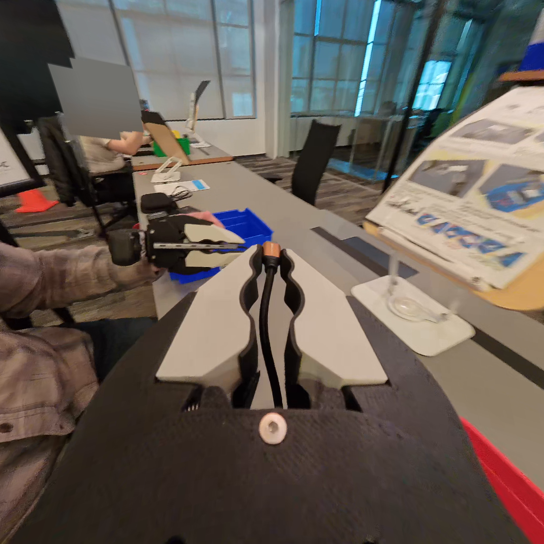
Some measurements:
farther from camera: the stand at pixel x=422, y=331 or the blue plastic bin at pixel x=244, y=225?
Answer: The blue plastic bin, by depth.
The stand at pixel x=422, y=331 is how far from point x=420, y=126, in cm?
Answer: It's about 604.2 cm.
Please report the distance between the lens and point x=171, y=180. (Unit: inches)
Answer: It's 57.8 in away.
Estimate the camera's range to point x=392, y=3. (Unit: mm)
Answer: 4615 mm.
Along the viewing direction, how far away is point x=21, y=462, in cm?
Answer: Approximately 25.9 cm.
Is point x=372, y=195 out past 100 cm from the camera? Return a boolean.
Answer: true
